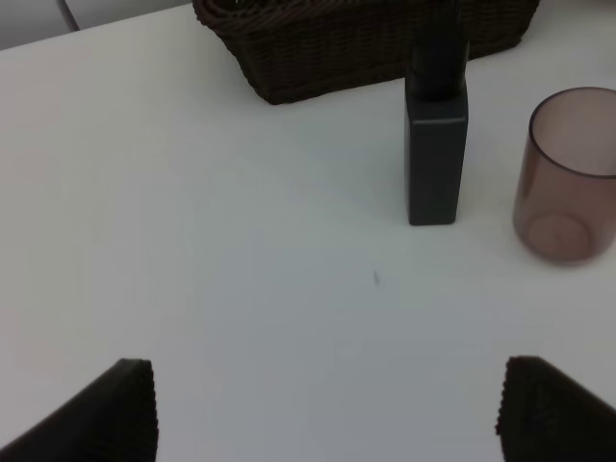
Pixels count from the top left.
Between the spot at pixel 127,412 and the spot at pixel 280,355, the one lying at greater depth is the spot at pixel 280,355.
The depth of the spot at pixel 216,371 is 15 inches.
Between the spot at pixel 435,28 and the spot at pixel 30,442, the one that comes first in depth is the spot at pixel 30,442.
Compared with the spot at pixel 508,283, the spot at pixel 93,225 is farther from the lens by 3 inches.
The spot at pixel 216,371 and the spot at pixel 30,442 sit about 12 inches from each other.
The spot at pixel 435,28 and the spot at pixel 127,412 sit about 11 inches from each other.
The estimated distance from the spot at pixel 93,225 to the spot at pixel 280,355 is 7 inches.
